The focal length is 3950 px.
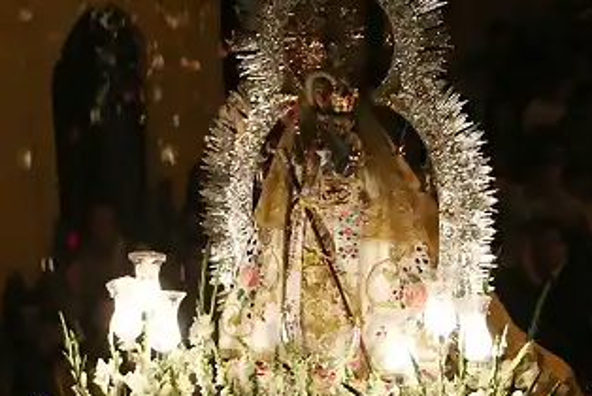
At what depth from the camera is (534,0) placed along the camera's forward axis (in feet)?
110

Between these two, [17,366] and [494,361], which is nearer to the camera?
[494,361]

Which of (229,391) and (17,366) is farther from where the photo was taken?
(17,366)

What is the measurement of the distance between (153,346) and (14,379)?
195cm

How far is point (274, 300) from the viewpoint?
14079 mm

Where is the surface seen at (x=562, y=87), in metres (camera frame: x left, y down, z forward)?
(-1.53, -0.63, 22.62)

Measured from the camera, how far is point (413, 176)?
13651 millimetres

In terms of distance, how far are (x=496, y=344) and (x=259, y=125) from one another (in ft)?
3.96

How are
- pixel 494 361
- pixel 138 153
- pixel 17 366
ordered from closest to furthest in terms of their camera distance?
pixel 494 361 < pixel 17 366 < pixel 138 153

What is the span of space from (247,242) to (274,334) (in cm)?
37

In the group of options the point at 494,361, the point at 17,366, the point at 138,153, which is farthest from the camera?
the point at 138,153

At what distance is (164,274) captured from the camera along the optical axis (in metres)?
19.4

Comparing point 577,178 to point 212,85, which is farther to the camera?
point 212,85

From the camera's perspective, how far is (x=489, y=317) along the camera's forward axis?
1400 cm

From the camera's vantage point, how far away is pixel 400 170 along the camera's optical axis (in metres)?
13.6

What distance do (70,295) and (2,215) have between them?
1.21 meters

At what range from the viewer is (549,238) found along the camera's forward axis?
674 inches

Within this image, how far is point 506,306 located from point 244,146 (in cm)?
331

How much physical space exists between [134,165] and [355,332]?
8248mm

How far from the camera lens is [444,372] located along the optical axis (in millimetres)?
13348

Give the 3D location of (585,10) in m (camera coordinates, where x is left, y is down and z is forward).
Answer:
(-2.21, -1.43, 30.12)

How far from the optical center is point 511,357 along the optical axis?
1376cm

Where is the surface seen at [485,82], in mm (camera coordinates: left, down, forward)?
(-1202, -736, 25039)
